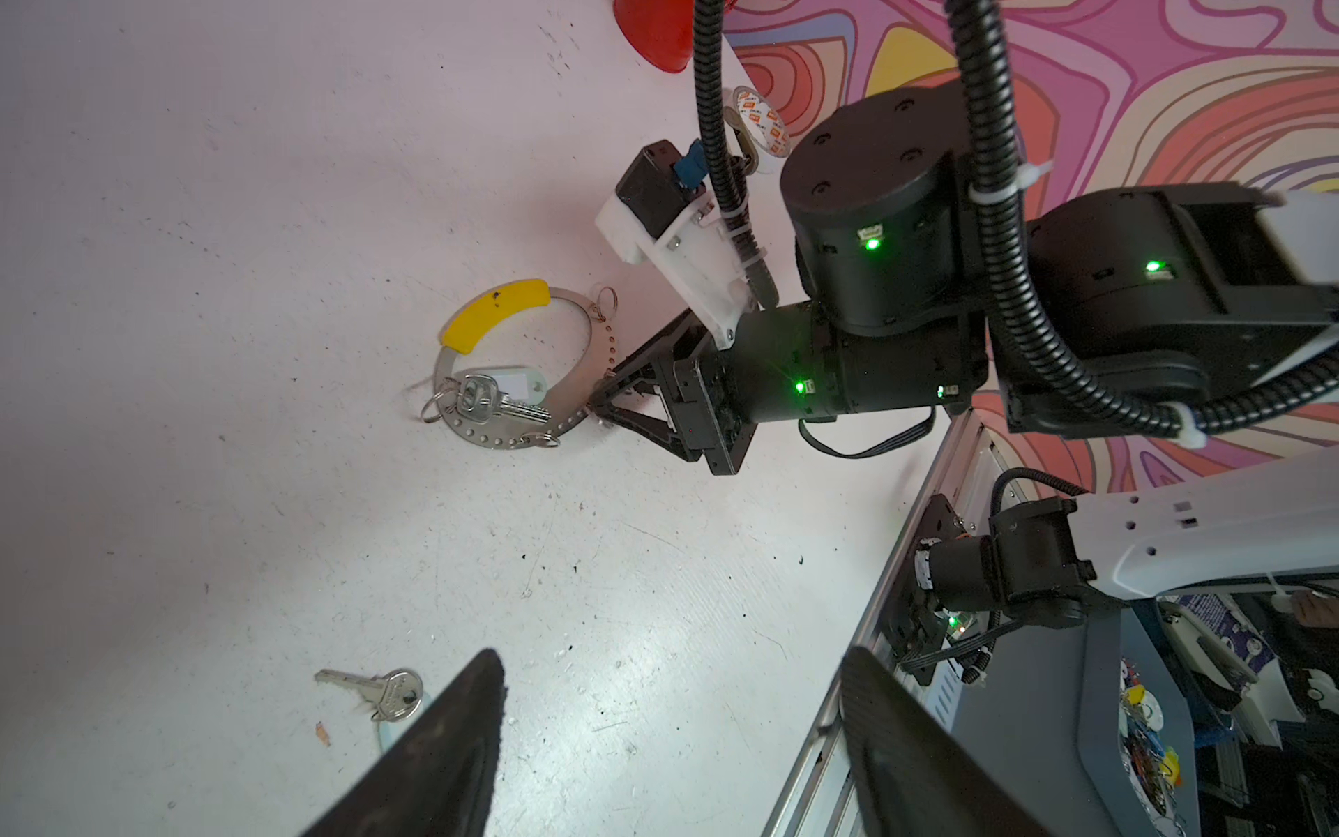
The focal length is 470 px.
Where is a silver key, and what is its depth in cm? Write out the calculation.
Pixel: (481, 399)
Edges: (458, 391), (549, 421)
Apparent size = sqrt((549 - 458)^2 + (421 - 391)^2) = 96 px
True size: about 5.4 cm
Distance = focal length * true size / apparent size = 470 * 5.4 / 96 = 26.4 cm
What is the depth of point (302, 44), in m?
0.280
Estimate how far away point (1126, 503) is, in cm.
33.5
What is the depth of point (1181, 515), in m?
0.310
